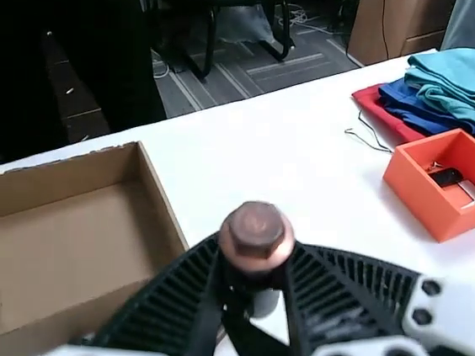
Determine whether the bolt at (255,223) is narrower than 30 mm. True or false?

true

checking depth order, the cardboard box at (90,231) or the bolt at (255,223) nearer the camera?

the bolt

